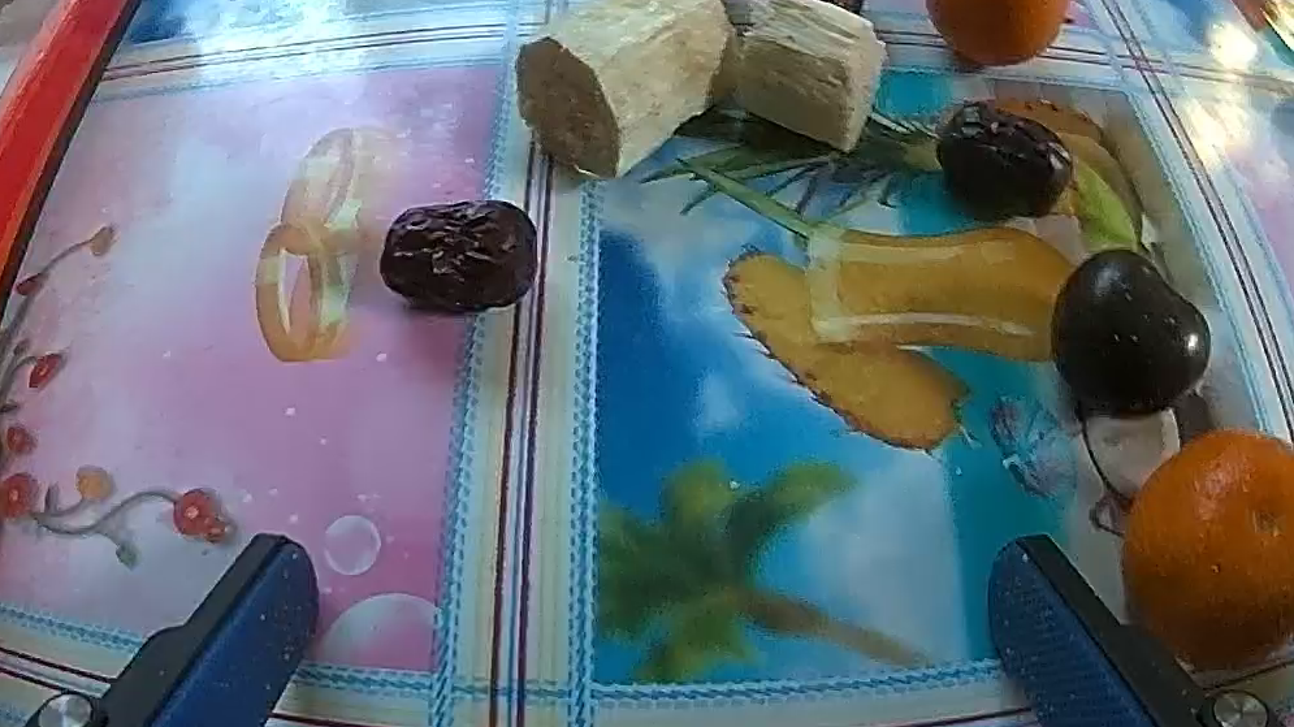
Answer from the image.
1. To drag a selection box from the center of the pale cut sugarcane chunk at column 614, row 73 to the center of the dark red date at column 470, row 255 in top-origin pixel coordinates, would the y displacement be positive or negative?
Positive.
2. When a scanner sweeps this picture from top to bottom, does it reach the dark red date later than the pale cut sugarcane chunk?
Yes.
